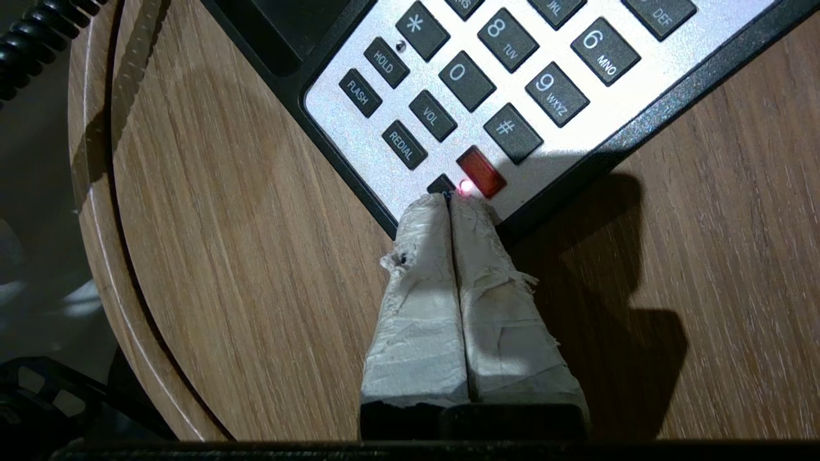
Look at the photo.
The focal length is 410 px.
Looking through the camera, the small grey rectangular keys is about 117 millimeters away.
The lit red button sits 121 millimeters from the camera.
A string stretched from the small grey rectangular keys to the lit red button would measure 26 millimeters.
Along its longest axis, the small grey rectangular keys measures 15 millimeters.
